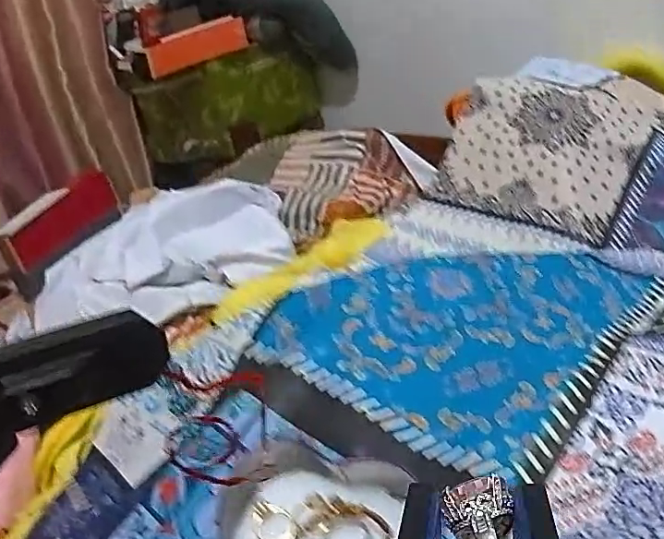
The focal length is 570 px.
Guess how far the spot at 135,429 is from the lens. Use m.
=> 0.411 m
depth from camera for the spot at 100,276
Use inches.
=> 32.7 in
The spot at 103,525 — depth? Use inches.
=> 12.6 in
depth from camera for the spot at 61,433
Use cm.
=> 59.2 cm
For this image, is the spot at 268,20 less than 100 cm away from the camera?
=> no
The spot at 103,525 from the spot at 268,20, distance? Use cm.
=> 151.1 cm
